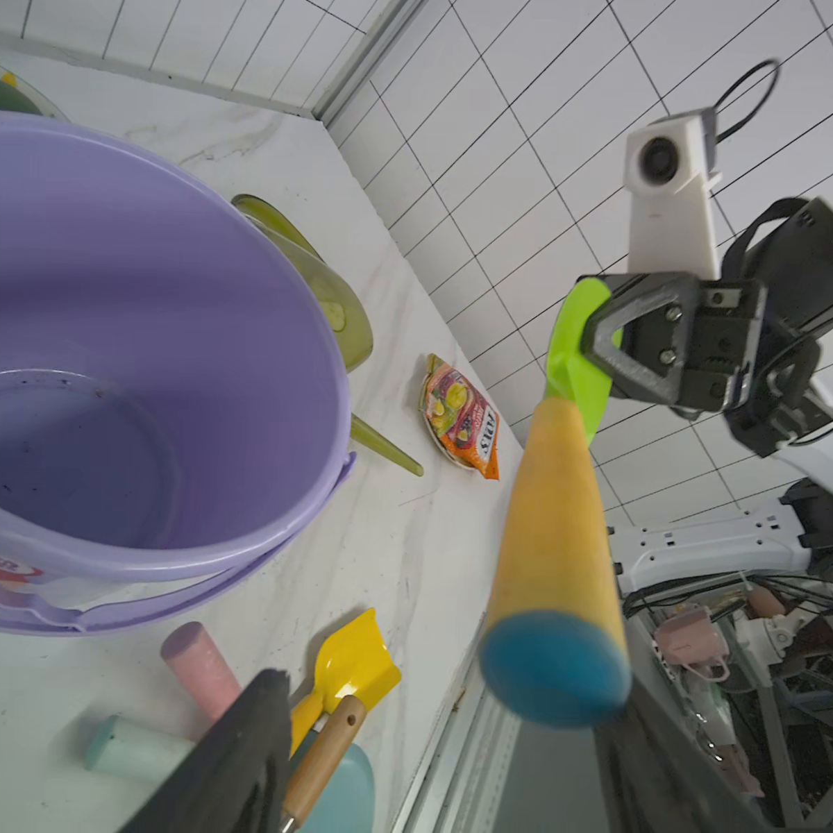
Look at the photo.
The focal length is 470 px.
Along the gripper's pointing direction, the pink handle @ <190, 652> lies ahead of the fingertips by 0.124 m.
With the gripper as reference, the pink handle @ <190, 652> sits to the left.
